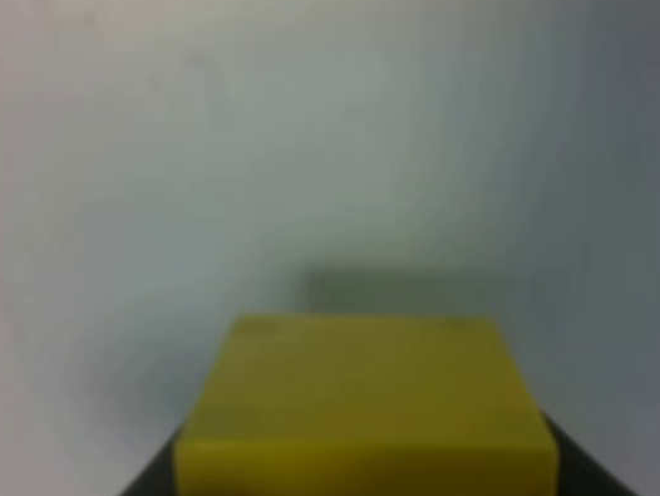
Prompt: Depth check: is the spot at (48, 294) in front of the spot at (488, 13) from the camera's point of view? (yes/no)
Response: No

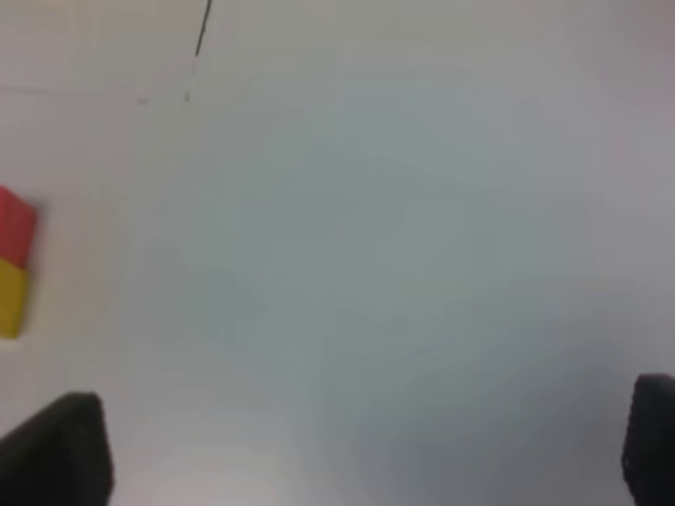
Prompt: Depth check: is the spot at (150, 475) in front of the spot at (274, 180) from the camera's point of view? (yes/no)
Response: Yes

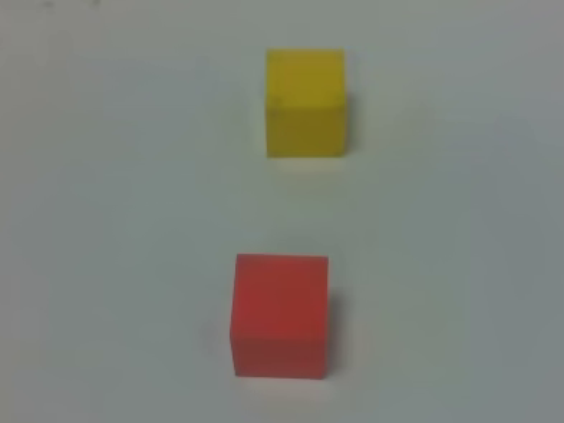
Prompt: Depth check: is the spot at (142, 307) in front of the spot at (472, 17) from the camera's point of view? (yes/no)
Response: Yes

